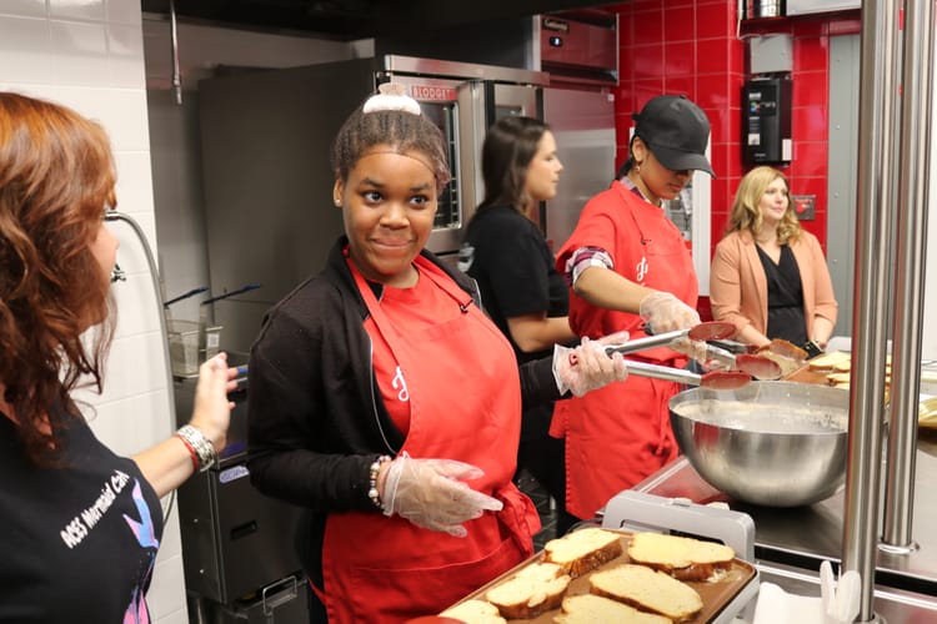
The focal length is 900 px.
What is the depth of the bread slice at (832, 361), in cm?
257.0
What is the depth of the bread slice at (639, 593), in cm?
125.5
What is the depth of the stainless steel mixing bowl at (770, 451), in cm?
157.9
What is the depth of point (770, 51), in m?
5.168
